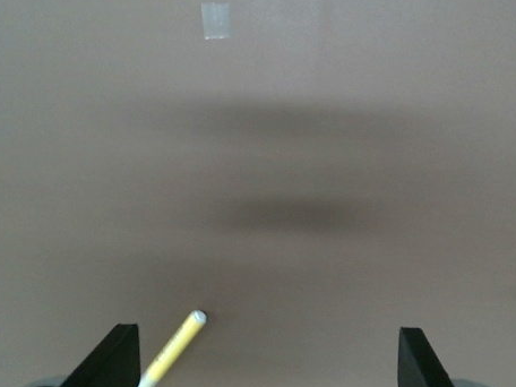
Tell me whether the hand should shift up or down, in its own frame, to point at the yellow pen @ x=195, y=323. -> Go down.
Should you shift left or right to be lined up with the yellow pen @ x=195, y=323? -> left
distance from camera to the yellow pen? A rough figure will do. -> The camera is 0.46 m from the yellow pen.
